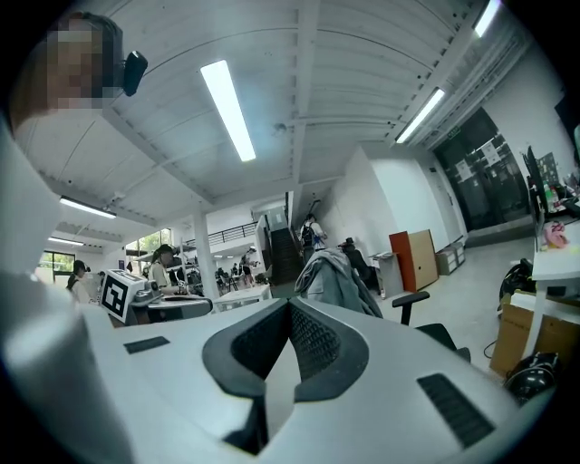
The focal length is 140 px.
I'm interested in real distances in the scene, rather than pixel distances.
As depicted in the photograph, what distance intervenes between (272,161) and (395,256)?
281.1cm

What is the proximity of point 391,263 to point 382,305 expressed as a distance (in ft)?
2.350

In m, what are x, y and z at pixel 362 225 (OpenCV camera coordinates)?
(1.754, -0.142, 2.983)

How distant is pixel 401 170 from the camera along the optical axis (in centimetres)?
218.8

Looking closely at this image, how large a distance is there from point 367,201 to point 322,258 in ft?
8.776

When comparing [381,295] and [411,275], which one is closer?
[411,275]

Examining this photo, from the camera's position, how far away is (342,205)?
12.409 ft

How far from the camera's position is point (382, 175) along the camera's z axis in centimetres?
215.3

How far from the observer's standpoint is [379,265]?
6.635ft

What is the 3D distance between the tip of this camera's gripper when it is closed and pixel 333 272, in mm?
480

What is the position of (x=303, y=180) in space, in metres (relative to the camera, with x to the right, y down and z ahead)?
(0.357, -1.233, 3.208)

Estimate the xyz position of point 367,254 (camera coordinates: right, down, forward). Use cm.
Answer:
(193.5, 56.4, 305.2)

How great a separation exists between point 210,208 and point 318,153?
108.71 inches

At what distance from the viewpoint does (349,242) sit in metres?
3.428

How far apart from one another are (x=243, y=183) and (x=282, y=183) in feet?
2.985

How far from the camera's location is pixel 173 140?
1300 mm

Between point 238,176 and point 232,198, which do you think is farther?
point 232,198

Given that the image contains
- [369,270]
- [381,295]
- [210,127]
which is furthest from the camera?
[369,270]

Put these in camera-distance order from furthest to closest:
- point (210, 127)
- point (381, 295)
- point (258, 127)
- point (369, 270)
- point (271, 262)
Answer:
point (271, 262) > point (369, 270) > point (381, 295) > point (258, 127) > point (210, 127)

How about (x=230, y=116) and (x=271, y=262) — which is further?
(x=271, y=262)

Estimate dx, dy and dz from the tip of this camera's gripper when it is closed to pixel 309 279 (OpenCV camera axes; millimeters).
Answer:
(97, 155, 457)

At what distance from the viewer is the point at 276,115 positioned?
1.504m

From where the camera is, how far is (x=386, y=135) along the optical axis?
2.151 metres

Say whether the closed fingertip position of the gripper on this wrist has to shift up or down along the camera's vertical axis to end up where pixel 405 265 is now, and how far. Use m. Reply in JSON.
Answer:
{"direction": "down", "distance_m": 0.530}

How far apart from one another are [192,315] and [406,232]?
2566mm

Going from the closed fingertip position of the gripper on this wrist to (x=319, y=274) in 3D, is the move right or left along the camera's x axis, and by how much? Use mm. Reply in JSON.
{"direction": "right", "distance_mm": 134}

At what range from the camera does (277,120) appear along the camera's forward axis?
1.582 meters
